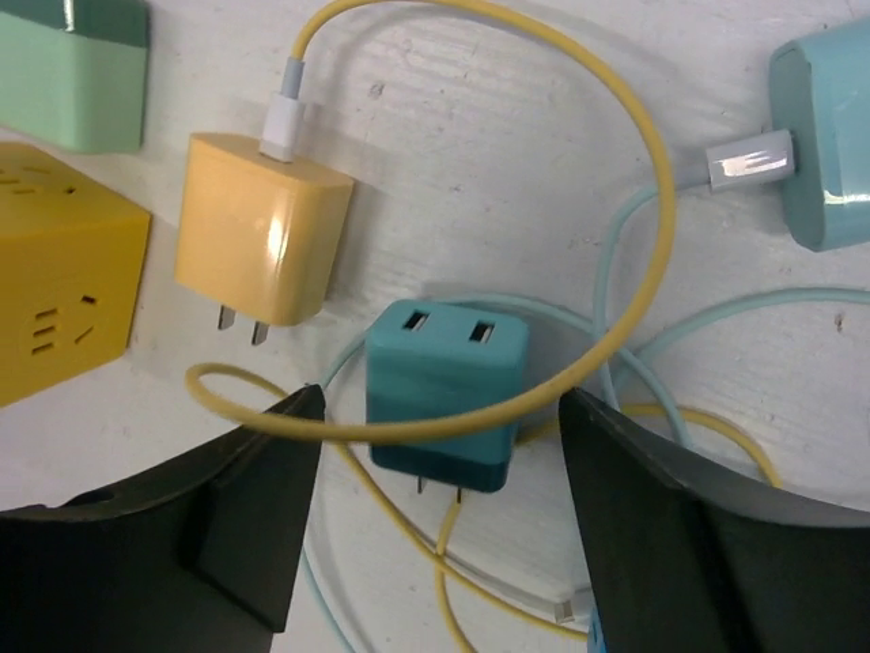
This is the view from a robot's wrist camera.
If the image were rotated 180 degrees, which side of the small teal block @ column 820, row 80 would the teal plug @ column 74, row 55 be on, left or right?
right

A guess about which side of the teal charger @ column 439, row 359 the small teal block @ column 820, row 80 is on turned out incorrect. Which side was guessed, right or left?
left

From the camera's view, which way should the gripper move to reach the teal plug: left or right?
left

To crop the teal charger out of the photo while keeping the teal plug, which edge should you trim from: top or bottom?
bottom

